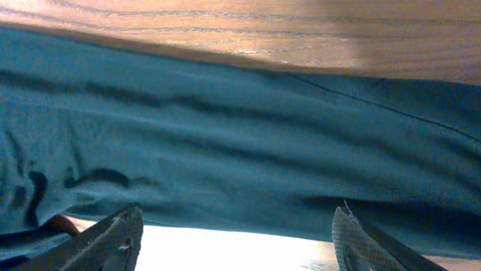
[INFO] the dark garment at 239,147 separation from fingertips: 9.9 cm
